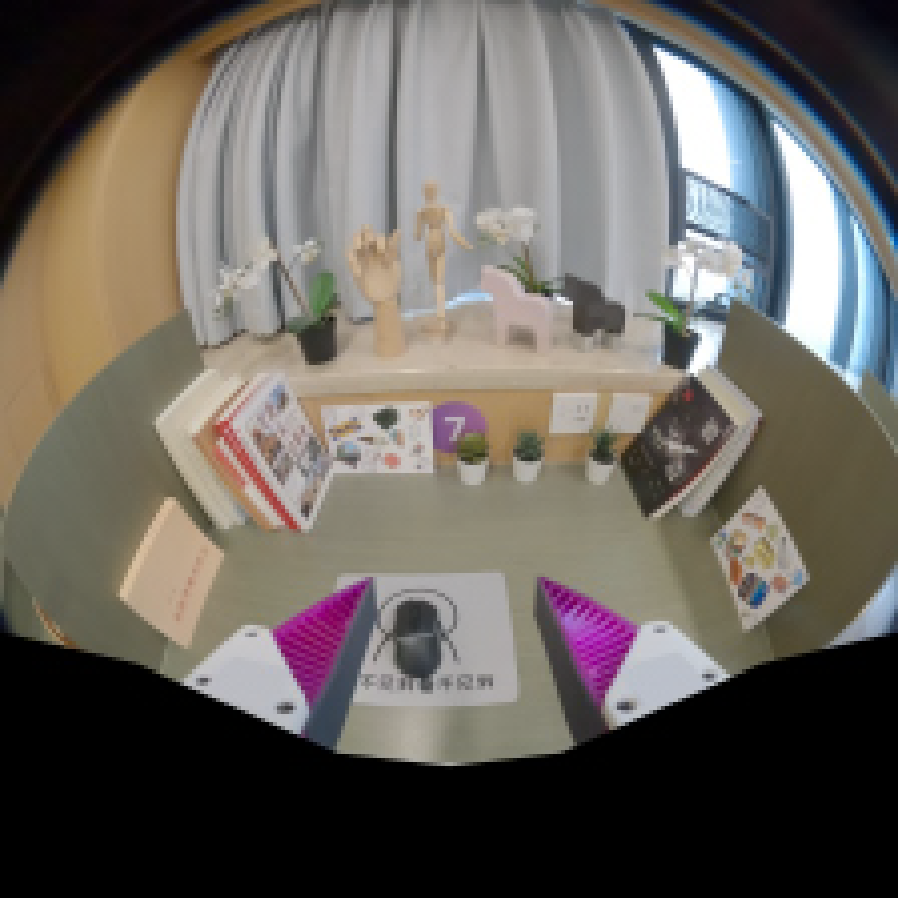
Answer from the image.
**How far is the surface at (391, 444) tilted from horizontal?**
approx. 79°

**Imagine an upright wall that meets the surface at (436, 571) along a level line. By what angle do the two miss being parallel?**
approx. 90°

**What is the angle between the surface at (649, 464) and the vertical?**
approx. 26°

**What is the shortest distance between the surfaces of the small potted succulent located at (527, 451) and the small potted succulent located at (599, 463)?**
approx. 9 centimeters

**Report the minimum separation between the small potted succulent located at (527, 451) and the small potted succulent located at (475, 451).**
approx. 5 centimeters

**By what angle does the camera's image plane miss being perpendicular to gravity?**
approx. 51°

